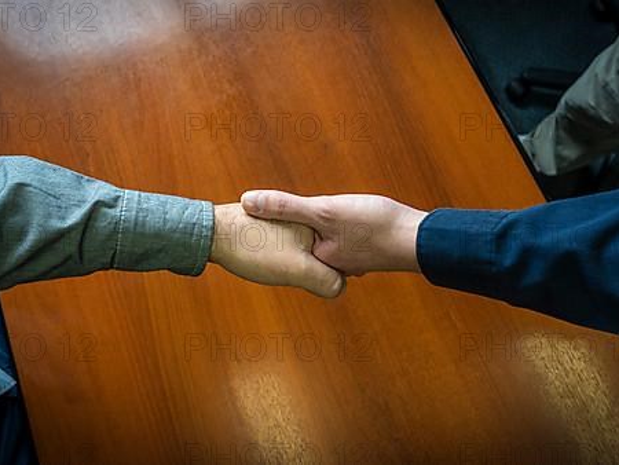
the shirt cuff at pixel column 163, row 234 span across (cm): 6.5
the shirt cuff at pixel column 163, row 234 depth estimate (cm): 66.2
